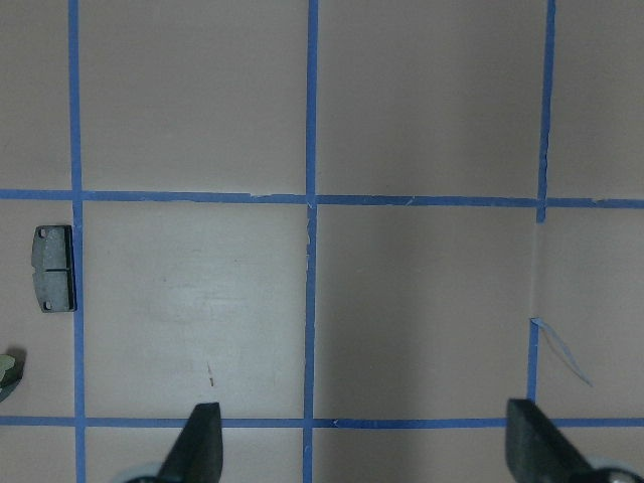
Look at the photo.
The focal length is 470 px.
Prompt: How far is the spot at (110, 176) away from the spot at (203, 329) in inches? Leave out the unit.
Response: 7.3

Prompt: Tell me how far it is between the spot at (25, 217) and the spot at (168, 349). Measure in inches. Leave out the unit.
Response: 7.8

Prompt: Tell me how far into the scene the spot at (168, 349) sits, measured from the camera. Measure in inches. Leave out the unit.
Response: 19.3

